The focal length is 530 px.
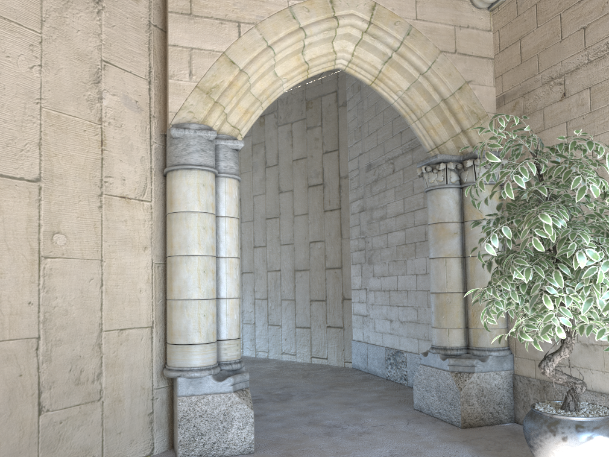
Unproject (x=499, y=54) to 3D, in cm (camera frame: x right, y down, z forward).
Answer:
(129, -115, 359)

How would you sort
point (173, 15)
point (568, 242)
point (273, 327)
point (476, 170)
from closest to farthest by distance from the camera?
1. point (568, 242)
2. point (173, 15)
3. point (476, 170)
4. point (273, 327)

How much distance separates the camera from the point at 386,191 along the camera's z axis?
5092mm

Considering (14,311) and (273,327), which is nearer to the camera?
(14,311)

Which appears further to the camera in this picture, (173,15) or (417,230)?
(417,230)

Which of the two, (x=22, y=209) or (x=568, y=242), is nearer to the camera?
(x=568, y=242)

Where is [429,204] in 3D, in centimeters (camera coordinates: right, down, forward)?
(85, -16, 363)

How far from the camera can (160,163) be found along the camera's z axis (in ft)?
9.92

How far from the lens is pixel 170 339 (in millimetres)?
2798

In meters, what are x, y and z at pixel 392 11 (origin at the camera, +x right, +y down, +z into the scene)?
(0.56, -1.37, 3.43)

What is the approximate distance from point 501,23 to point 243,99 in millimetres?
1797

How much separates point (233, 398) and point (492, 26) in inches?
115

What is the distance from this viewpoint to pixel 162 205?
9.86 feet

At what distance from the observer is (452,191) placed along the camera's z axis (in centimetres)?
354

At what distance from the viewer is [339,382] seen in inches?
192

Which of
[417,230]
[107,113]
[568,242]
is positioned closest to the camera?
[568,242]

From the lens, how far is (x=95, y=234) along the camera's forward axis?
2601 millimetres

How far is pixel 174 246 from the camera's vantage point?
2830mm

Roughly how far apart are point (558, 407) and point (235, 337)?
167cm

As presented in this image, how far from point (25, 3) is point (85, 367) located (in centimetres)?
165

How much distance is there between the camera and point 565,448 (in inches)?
84.1

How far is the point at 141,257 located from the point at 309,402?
190 centimetres

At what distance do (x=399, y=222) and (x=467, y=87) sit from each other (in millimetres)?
1578
